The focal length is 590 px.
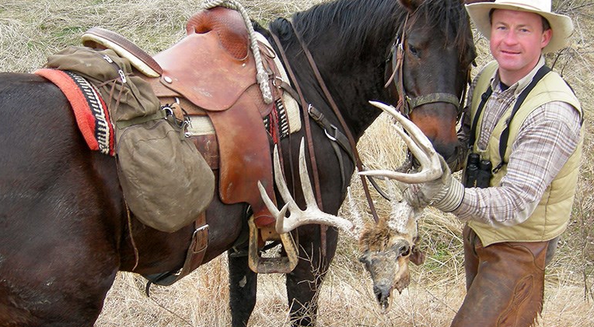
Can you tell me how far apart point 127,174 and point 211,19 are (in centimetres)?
95

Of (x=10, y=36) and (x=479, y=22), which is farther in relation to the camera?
(x=10, y=36)

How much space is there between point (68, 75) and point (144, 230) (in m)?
0.63

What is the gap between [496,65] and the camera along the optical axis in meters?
2.57

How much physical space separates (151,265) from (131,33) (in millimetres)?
5106

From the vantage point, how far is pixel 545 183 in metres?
2.10

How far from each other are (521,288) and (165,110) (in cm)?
149

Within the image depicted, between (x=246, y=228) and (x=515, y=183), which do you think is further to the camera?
(x=246, y=228)

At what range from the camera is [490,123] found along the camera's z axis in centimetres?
237

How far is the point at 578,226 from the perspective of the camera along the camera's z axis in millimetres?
4806

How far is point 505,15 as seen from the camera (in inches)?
89.2

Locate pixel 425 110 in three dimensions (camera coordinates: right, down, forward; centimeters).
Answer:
(52, -21, 243)

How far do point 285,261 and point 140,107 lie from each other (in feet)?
3.54

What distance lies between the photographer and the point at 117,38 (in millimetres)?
2343

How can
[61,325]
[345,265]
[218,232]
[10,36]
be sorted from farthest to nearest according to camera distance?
[10,36], [345,265], [218,232], [61,325]

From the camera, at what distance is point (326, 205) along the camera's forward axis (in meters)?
2.80

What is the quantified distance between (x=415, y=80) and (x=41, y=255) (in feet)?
5.26

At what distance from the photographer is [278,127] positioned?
2540 mm

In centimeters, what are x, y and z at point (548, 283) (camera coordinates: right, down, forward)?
(173, 82, 418)

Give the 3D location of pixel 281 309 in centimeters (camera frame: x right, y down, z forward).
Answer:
(-10, 94, 381)

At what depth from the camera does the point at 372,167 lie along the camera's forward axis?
5.22 m

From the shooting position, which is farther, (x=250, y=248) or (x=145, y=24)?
(x=145, y=24)

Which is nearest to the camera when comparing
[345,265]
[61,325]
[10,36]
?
[61,325]
